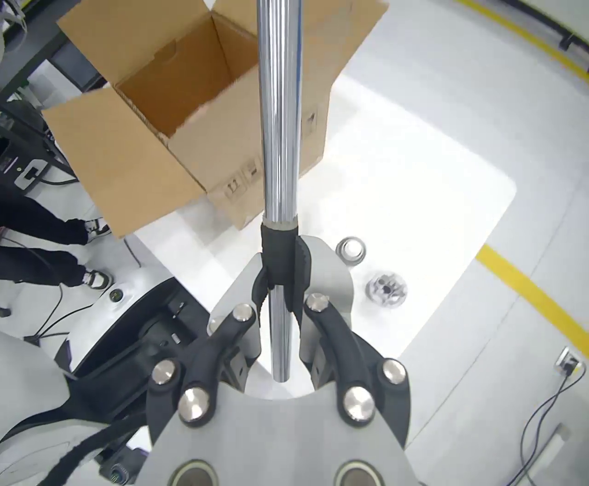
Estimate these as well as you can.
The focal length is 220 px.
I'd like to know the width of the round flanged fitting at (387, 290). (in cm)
5.8 cm

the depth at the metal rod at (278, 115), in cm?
8.2 cm

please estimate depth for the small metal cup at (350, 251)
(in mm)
321 mm

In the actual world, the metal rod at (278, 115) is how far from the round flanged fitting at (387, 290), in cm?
33.5 cm

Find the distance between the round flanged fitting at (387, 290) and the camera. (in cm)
34.8 cm

